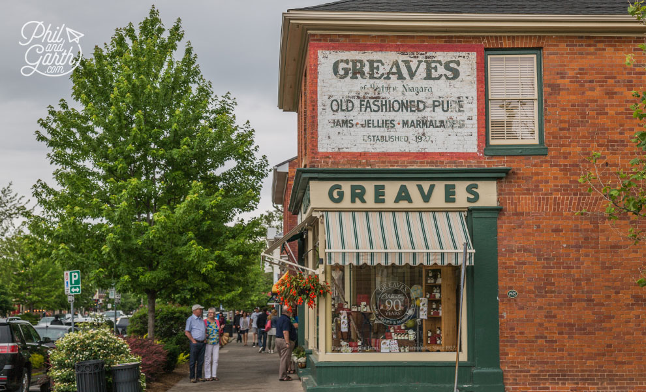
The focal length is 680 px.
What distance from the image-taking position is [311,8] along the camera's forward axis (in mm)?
13125

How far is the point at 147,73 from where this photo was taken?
19.7 meters

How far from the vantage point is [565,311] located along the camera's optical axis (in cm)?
1281

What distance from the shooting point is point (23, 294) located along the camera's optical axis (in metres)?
51.7

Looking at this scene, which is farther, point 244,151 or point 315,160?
point 244,151

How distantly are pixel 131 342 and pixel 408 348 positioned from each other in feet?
21.2

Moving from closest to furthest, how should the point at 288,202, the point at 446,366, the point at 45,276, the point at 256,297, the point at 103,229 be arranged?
the point at 446,366 < the point at 103,229 < the point at 288,202 < the point at 45,276 < the point at 256,297

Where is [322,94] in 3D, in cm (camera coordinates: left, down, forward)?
(1, -196, 1306)

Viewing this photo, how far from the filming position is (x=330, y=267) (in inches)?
514

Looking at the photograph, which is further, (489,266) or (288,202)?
(288,202)

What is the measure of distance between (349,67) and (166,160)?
8219mm

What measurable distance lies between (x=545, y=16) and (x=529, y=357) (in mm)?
6526

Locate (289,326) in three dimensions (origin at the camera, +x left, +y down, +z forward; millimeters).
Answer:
(837, 3258, 16844)

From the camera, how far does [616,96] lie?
43.5 feet

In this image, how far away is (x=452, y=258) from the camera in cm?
1234

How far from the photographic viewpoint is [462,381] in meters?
12.6

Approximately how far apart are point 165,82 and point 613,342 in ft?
44.4

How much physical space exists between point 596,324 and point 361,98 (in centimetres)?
620

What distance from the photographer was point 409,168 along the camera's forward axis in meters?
12.9

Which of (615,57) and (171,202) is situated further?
(171,202)

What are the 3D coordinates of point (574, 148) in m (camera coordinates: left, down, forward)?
(-4.90, -0.92, 13.17)

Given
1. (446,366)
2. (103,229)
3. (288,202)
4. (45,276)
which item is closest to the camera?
(446,366)

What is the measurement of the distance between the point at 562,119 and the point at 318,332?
20.6 ft
